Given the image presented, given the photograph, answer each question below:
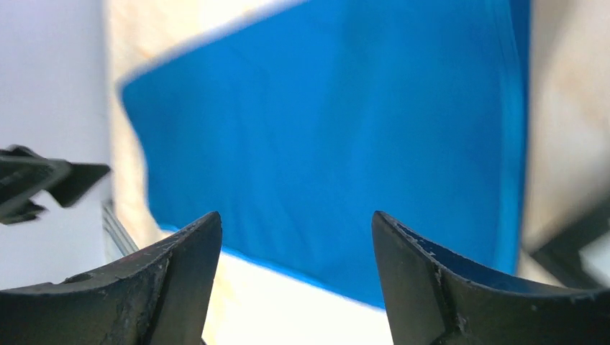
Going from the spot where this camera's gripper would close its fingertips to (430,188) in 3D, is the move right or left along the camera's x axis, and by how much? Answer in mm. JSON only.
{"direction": "right", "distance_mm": 83}

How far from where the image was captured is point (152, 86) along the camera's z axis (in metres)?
0.441

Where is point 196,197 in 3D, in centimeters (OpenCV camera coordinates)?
(-14.4, 3.0, 40.9)

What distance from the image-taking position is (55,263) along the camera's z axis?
0.690 meters

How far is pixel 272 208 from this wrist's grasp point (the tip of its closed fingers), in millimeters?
158

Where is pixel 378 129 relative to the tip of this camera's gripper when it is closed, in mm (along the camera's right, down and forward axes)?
(54, -52, 64)

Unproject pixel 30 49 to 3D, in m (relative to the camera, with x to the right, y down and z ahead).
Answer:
(-0.445, -0.203, 0.498)

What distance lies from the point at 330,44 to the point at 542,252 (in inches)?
7.14

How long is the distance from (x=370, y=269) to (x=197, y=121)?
0.867ft

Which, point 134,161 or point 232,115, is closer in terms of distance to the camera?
point 232,115

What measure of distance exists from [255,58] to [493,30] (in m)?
0.193

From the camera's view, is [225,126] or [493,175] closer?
[493,175]

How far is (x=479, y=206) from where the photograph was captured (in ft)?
0.582

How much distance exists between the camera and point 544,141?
153mm

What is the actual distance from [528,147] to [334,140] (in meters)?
0.123

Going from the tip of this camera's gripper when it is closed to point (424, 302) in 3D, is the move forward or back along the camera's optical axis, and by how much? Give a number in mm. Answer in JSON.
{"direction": "back", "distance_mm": 62}

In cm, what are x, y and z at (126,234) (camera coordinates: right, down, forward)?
(-37.6, 12.6, 64.8)

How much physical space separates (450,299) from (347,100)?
6.87 inches

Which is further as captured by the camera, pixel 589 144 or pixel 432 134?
pixel 432 134

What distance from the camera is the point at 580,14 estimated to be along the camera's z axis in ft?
0.449

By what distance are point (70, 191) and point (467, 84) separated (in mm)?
461

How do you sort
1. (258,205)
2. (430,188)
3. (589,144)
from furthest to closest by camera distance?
1. (258,205)
2. (430,188)
3. (589,144)

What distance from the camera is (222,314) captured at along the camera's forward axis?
0.418 m

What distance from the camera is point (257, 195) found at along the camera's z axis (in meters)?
0.316

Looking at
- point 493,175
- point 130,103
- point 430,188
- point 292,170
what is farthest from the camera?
point 130,103

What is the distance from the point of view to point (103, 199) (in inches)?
27.94

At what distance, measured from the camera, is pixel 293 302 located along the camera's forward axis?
12.24 inches
